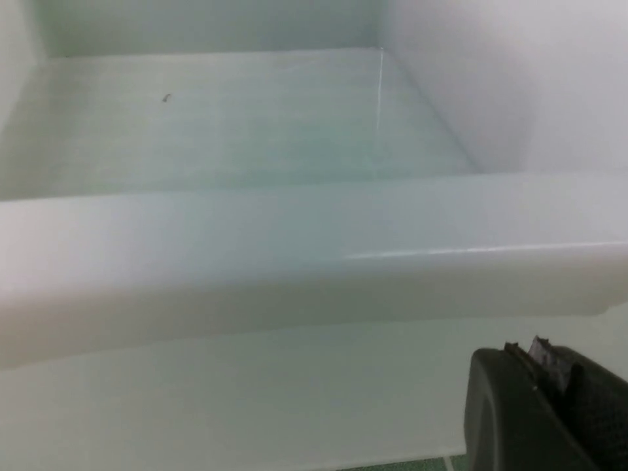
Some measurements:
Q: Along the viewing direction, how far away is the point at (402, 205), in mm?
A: 136 millimeters
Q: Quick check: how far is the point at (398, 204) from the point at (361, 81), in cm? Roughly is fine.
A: 44 centimeters
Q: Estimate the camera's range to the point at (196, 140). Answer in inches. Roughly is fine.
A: 18 inches
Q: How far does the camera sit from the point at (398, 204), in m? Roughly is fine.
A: 0.14 meters
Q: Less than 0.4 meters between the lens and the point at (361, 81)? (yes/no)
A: no
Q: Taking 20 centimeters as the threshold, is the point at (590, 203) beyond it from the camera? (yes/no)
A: no
